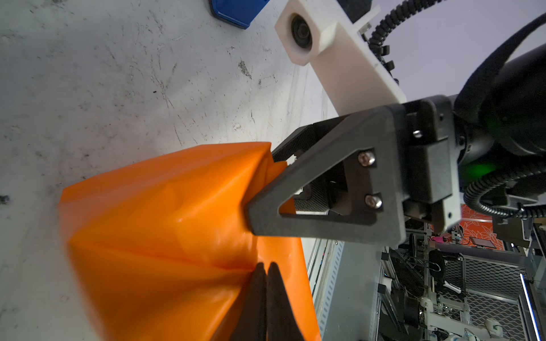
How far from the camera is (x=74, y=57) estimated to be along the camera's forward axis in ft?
0.481

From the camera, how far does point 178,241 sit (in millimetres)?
72

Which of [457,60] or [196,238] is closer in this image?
[196,238]

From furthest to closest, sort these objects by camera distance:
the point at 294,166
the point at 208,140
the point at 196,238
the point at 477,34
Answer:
the point at 477,34
the point at 208,140
the point at 294,166
the point at 196,238

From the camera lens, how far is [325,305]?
16.33 inches

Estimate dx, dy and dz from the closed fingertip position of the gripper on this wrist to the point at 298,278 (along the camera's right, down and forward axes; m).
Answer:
(0.021, 0.018, 0.034)

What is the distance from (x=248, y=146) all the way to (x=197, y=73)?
0.546ft

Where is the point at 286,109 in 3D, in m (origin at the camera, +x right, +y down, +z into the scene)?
(0.033, -0.100, 0.354)

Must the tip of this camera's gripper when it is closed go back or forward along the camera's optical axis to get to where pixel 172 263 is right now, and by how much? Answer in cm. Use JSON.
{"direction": "back", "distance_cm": 2.2}

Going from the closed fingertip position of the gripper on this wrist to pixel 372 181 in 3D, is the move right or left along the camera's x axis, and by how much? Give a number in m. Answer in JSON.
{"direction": "right", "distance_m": 0.052}

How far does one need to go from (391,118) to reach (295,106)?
11.96 inches

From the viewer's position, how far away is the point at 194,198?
7.7 cm

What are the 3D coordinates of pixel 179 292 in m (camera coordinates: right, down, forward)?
(-0.034, 0.044, 0.073)

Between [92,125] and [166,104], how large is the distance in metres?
0.063

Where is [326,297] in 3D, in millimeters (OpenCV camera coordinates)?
(126, 264, 421)

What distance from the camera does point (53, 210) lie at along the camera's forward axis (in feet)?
0.439

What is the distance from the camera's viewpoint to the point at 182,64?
8.26 inches

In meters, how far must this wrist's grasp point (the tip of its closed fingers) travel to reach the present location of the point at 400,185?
0.079

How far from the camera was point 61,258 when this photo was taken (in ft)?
0.446

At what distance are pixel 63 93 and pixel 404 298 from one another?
1.233m

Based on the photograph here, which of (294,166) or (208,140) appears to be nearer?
(294,166)

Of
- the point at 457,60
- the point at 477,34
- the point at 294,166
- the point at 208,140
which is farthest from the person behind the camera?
the point at 457,60

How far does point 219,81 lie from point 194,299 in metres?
0.231

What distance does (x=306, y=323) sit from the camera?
130 millimetres

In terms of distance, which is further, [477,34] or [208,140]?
[477,34]

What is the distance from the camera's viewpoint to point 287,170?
9.8cm

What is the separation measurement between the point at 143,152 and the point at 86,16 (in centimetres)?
10.6
